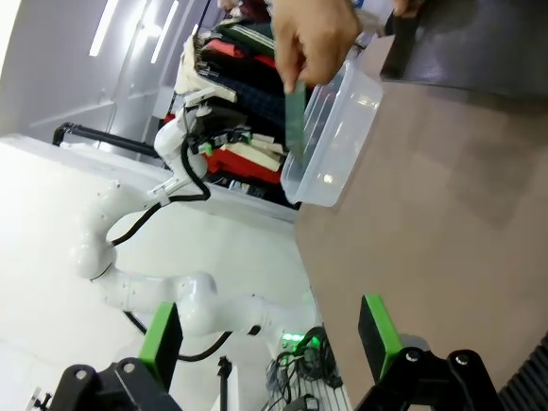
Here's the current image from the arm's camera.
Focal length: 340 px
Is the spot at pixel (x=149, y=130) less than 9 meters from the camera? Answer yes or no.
yes

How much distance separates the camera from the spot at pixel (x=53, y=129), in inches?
97.2 inches

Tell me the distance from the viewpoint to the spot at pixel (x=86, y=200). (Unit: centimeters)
180.8 centimeters

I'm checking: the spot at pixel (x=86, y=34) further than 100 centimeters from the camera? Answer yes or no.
yes

